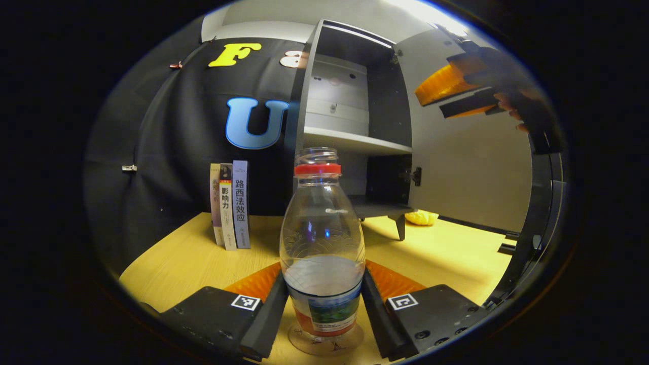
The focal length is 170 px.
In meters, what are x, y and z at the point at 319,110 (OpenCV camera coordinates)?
(-0.012, -0.344, 0.599)

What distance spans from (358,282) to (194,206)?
0.82 meters

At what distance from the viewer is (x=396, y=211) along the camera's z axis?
413 millimetres

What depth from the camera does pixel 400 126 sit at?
1.630 ft

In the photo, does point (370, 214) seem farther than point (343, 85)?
No

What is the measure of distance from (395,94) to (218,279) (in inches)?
33.33

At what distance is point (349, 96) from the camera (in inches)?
25.30

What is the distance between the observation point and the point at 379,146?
398 mm

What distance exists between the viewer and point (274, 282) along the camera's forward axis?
94 millimetres

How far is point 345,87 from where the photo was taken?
0.63 m

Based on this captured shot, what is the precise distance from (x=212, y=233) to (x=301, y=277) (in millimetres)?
509

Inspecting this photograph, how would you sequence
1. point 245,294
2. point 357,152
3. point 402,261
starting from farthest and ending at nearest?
point 357,152 > point 402,261 > point 245,294

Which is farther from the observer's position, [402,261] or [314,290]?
[402,261]

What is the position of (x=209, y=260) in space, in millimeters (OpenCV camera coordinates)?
(-278, 212, 286)

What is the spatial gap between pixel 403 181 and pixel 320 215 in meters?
0.47

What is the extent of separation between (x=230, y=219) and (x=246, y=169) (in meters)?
0.15

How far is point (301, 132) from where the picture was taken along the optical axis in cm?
31.0

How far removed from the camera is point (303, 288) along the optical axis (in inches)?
3.39

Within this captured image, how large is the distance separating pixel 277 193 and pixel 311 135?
0.48 m

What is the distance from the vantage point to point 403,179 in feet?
1.58

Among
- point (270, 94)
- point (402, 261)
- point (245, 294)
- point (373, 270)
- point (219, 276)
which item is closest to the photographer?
point (245, 294)

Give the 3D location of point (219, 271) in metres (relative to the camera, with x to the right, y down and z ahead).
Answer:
(-0.229, 0.219, 0.255)

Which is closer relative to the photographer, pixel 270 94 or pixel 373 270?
pixel 373 270
